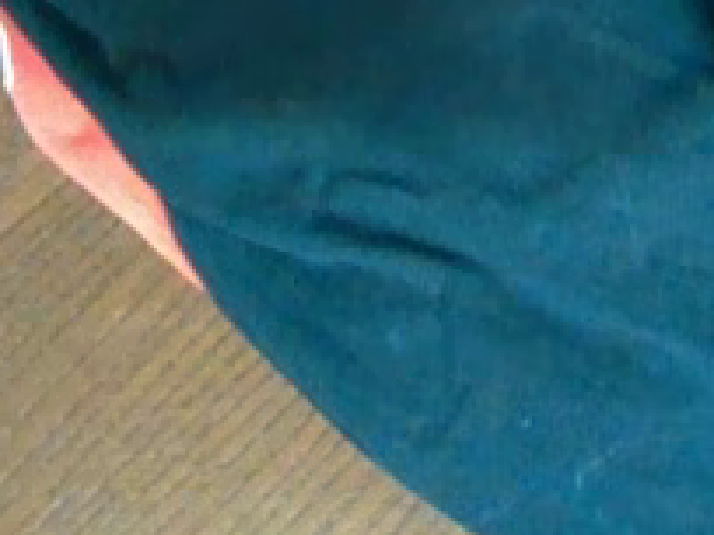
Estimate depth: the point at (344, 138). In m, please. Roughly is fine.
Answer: Roughly 0.22m from the viewpoint.
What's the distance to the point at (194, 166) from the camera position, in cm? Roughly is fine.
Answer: Close to 22cm.
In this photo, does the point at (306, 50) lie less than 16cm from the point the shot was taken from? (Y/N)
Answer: N
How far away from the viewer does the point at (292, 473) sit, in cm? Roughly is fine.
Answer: Looks like 25cm.
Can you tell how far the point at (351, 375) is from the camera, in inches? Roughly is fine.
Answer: About 9in.
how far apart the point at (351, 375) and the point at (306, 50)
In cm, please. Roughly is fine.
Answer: Approximately 6cm.
